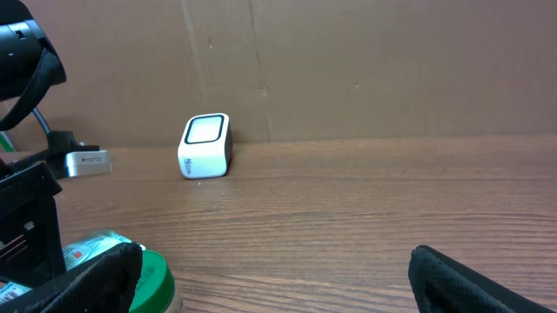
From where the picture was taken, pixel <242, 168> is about fifty-six centimetres away.
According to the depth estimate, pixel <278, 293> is twenty-nine centimetres from the camera.
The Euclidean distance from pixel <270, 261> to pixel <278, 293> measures five centimetres.
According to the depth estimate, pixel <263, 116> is sixty-four centimetres from the camera.
